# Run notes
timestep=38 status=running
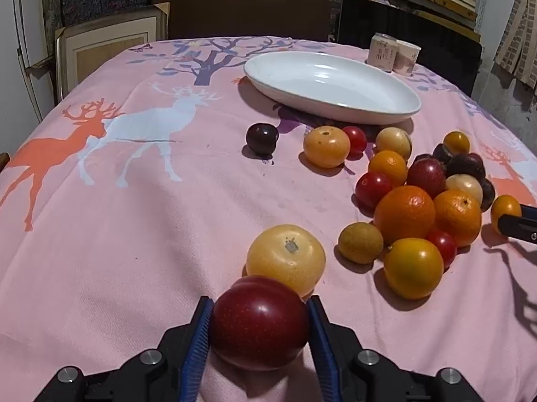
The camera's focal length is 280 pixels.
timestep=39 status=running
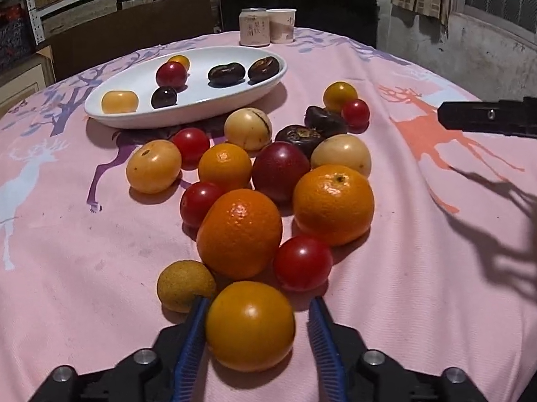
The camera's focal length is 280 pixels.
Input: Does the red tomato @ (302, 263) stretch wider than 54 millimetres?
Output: No
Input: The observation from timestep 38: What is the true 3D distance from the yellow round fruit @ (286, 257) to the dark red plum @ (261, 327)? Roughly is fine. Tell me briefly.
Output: Roughly 48 millimetres.
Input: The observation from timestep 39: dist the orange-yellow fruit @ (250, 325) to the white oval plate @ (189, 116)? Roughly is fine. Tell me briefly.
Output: About 204 millimetres apart.
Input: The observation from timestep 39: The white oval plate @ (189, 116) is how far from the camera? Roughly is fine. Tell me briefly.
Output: I'd estimate 234 millimetres.
